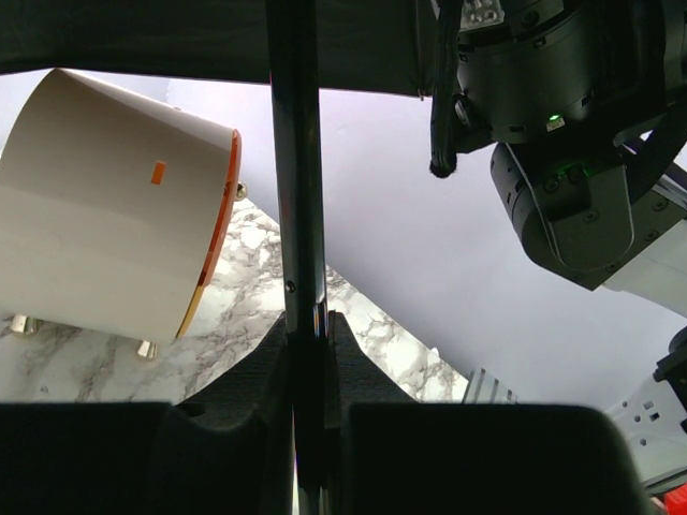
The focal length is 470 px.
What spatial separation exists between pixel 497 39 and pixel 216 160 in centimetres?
29.7

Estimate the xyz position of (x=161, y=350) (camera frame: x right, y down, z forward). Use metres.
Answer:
(-0.217, 0.111, 0.547)

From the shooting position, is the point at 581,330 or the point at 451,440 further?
the point at 581,330

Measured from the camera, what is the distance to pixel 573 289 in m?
0.694

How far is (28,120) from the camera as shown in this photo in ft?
1.152

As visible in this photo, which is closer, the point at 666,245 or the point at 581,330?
the point at 666,245

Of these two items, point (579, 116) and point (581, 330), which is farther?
point (581, 330)

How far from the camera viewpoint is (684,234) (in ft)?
0.749

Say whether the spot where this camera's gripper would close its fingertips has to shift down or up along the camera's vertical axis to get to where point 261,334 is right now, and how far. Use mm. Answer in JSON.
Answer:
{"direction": "down", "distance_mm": 86}

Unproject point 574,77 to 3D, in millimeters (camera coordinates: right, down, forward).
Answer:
(91, -71, 184)

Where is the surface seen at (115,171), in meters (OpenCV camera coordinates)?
(-0.185, -0.070, 0.372)

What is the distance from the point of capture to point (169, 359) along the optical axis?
54.4cm

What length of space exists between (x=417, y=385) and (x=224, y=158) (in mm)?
473

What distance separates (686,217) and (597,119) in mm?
72

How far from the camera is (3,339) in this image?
1.529 feet

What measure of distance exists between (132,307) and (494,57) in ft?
1.211

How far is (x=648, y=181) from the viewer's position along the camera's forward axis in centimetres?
20.8

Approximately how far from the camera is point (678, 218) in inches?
8.72

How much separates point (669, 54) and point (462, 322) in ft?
2.132

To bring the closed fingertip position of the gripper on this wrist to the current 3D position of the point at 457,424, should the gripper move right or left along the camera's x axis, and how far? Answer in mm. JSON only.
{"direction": "right", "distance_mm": 18}

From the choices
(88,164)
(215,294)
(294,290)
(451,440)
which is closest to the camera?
(451,440)

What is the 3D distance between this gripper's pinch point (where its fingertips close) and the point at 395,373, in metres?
0.598

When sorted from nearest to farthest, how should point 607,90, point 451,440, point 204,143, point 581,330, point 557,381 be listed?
point 451,440 → point 607,90 → point 204,143 → point 581,330 → point 557,381

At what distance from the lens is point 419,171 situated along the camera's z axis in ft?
2.345

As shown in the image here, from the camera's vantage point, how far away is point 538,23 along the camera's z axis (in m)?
0.170

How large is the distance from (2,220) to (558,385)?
78.8 cm

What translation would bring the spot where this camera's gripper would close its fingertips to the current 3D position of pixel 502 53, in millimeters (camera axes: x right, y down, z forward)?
(71, -99, 30)
